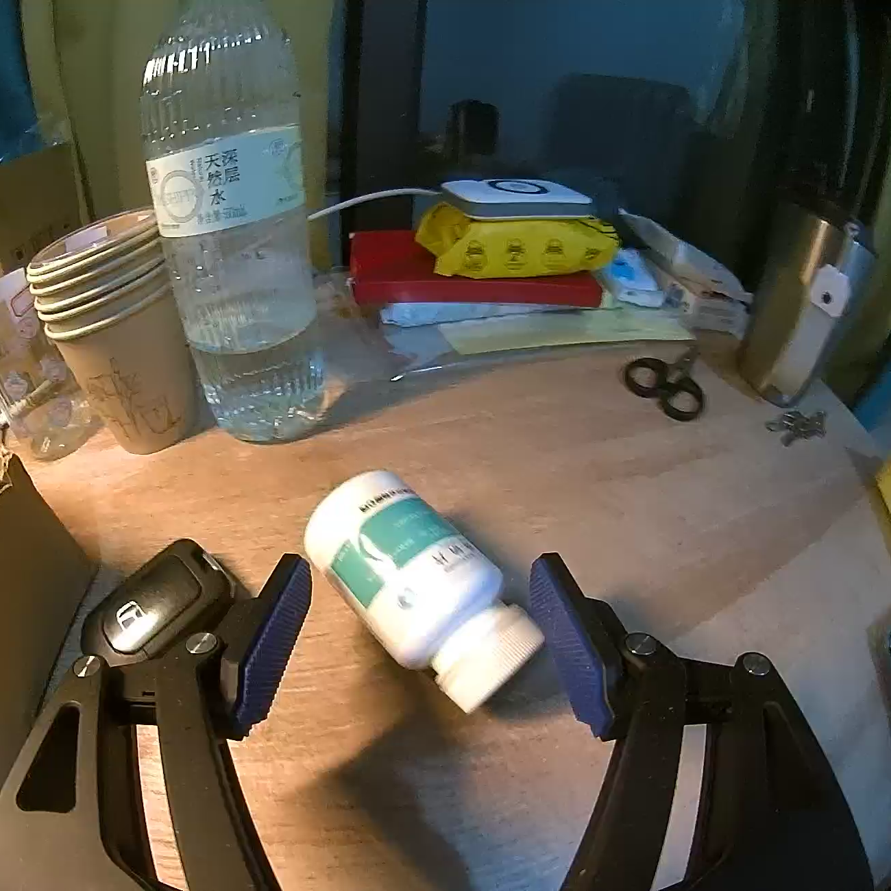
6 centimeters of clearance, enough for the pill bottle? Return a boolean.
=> true
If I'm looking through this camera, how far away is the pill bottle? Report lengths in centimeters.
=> ~10.8 centimeters
